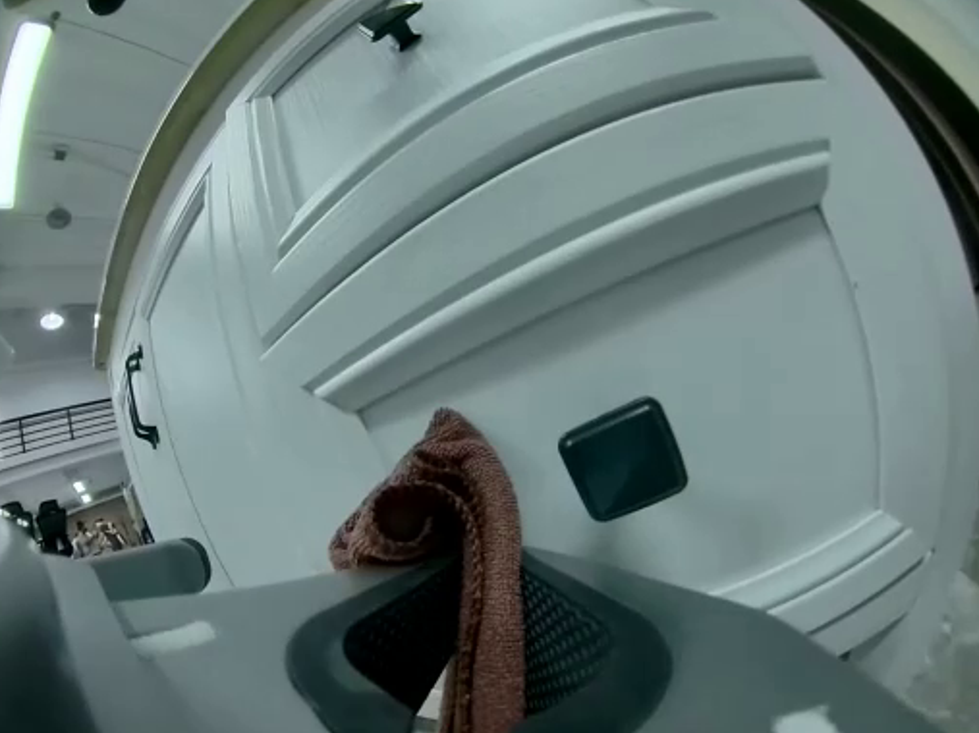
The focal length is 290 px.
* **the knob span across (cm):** 3.2
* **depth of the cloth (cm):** 8.3
